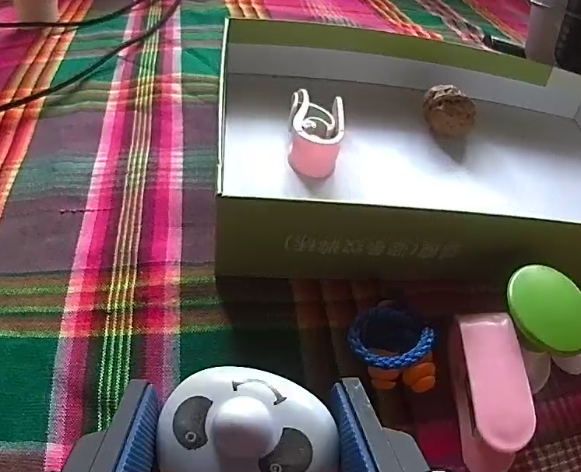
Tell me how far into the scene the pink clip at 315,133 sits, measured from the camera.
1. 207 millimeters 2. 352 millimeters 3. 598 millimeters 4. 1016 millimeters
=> 1.
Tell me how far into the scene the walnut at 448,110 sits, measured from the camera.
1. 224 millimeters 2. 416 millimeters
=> 1.
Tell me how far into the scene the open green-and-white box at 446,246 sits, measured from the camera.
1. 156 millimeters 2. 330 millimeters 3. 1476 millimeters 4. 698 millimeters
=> 1.
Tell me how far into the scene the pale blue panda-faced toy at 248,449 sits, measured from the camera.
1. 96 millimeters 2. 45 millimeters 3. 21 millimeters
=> 1.
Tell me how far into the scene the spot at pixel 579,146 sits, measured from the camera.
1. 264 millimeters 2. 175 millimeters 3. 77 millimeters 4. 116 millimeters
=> 1.
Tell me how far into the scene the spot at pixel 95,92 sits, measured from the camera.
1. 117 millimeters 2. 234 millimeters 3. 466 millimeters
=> 2.
